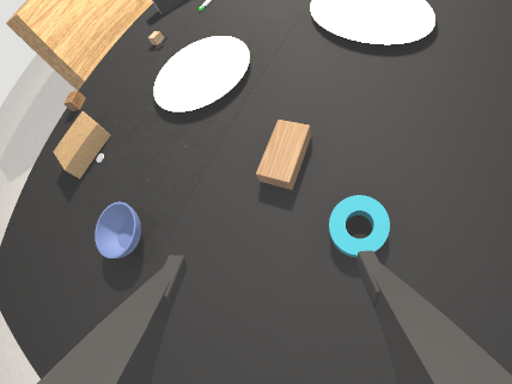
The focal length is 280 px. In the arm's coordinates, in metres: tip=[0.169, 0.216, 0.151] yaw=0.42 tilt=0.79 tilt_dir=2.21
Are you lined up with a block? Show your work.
Block: at (284, 154)
Going straight down, the gripper lands at: (307, 280)
Gap right in the picture ≈ -0.017 m
Gap up in the picture ≈ 0.149 m
Picture right, in the arm's axes = (cos(yaw), sin(yaw)) = (cos(0.42), sin(0.42)) = (0.913, 0.408)
Picture up, in the arm's axes = (-sin(yaw), cos(yaw)) = (-0.408, 0.913)
Move = gap right * picture right + gap up * picture up = -0.017 * (0.913, 0.408) + 0.149 * (-0.408, 0.913) = (-0.076, 0.129) m
New position = tip + move = (0.169, 0.216) + (-0.076, 0.129) = (0.093, 0.345) m
Distance to move = sqrt((-0.076)^2 + 0.129^2) = 0.150 m
Lined up (within 0.02 m)? 0.150 >= 0.02, so no
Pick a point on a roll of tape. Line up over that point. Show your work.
Roll of tape: at (365, 211)
Going straight down, the gripper lands at: (307, 280)
Gap right in the picture ≈ 0.070 m
Gap up in the picture ≈ 0.069 m
Picture right, in the arm's axes = (cos(yaw), sin(yaw)) = (cos(0.42), sin(0.42)) = (0.913, 0.408)
Picture up, in the arm's axes = (-sin(yaw), cos(yaw)) = (-0.408, 0.913)
Move = gap right * picture right + gap up * picture up = 0.070 * (0.913, 0.408) + 0.069 * (-0.408, 0.913) = (0.036, 0.092) m
New position = tip + move = (0.169, 0.216) + (0.036, 0.092) = (0.205, 0.308) m
Distance to move = sqrt(0.036^2 + 0.092^2) = 0.099 m
Lined up before the move (within 0.02 m)? 0.099 >= 0.02, so no
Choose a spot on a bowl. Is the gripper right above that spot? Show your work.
Bowl: at (117, 231)
Going straight down, the gripper lands at: (307, 280)
Gap right in the picture ≈ -0.281 m
Gap up in the picture ≈ 0.071 m
Picture right, in the arm's axes = (cos(yaw), sin(yaw)) = (cos(0.42), sin(0.42)) = (0.913, 0.408)
Picture up, in the arm's axes = (-sin(yaw), cos(yaw)) = (-0.408, 0.913)
Move = gap right * picture right + gap up * picture up = -0.281 * (0.913, 0.408) + 0.071 * (-0.408, 0.913) = (-0.286, -0.050) m
New position = tip + move = (0.169, 0.216) + (-0.286, -0.050) = (-0.117, 0.166) m
Distance to move = sqrt((-0.286)^2 + (-0.050)^2) = 0.290 m
Lined up (within 0.02 m)? 0.290 >= 0.02, so no
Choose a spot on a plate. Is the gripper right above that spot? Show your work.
Plate: at (201, 73)
Going straight down, the gripper lands at: (307, 280)
Gap right in the picture ≈ -0.161 m
Gap up in the picture ≈ 0.352 m
Picture right, in the arm's axes = (cos(yaw), sin(yaw)) = (cos(0.42), sin(0.42)) = (0.913, 0.408)
Picture up, in the arm's axes = (-sin(yaw), cos(yaw)) = (-0.408, 0.913)
Move = gap right * picture right + gap up * picture up = -0.161 * (0.913, 0.408) + 0.352 * (-0.408, 0.913) = (-0.291, 0.256) m
New position = tip + move = (0.169, 0.216) + (-0.291, 0.256) = (-0.122, 0.472) m
Distance to move = sqrt((-0.291)^2 + 0.256^2) = 0.388 m
Lined up (within 0.02 m)? 0.388 >= 0.02, so no
